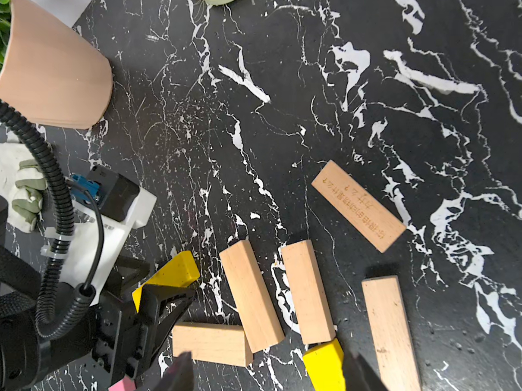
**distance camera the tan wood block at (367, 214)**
8.6 inches.

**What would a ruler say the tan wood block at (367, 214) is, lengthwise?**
2.9 inches.

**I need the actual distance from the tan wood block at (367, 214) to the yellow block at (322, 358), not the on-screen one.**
4.3 inches.

